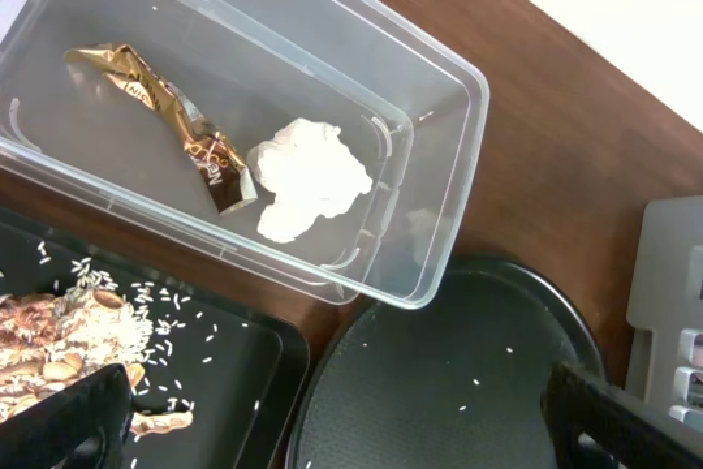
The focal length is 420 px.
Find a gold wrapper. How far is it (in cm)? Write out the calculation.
Position in the image: (115, 57)
Endpoints: (93, 46), (250, 202)
Size in pixels = √((250 - 93)² + (202 - 46)²) = 221 px
Physical size ≈ 14.2 cm
Depth = focal length × physical size / size in pixels = 420 × 14.2 / 221 = 27.0 cm
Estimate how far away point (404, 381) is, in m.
0.379
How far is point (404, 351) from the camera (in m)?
0.382
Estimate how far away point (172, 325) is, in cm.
31.0
